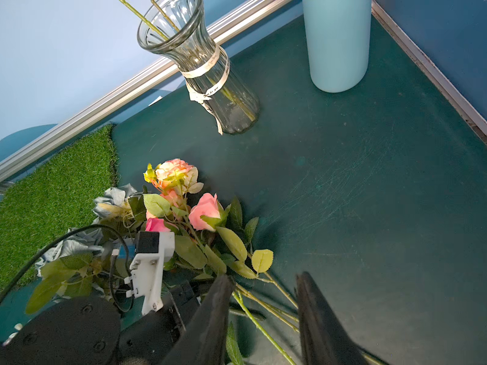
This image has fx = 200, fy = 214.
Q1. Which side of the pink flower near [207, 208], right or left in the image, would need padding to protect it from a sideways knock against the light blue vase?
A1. right

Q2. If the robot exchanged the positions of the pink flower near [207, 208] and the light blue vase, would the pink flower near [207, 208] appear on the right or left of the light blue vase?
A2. right

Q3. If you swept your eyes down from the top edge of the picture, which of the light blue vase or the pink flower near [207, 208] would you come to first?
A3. the light blue vase

